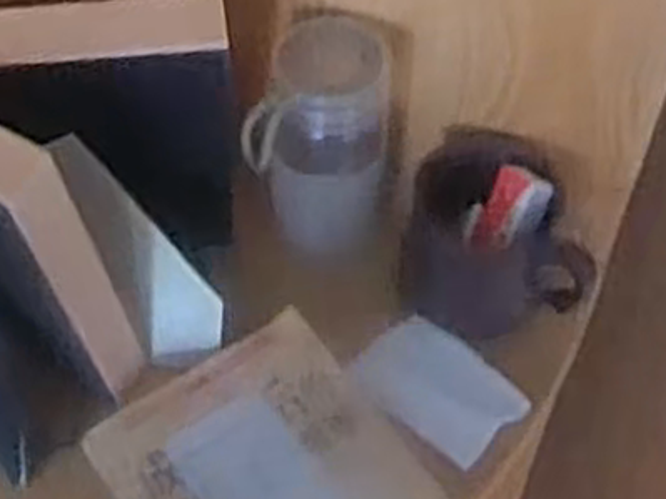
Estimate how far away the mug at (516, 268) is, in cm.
70.5
